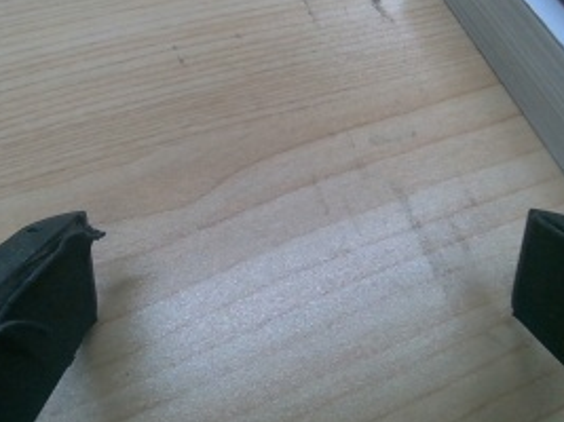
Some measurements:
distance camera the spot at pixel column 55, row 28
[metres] Estimated at 0.135 meters.
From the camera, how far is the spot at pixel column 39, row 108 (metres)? Maybe 0.123 meters.
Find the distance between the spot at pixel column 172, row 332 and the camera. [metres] The camera is 0.100 meters from the spot at pixel column 172, row 332.
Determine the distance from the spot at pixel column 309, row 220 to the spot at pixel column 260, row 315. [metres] My estimate is 0.026 meters.
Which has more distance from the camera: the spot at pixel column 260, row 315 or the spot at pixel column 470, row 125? It would be the spot at pixel column 470, row 125.
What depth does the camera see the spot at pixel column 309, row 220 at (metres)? Roughly 0.113 meters from the viewpoint.
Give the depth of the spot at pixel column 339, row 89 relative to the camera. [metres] Depth: 0.129 meters.
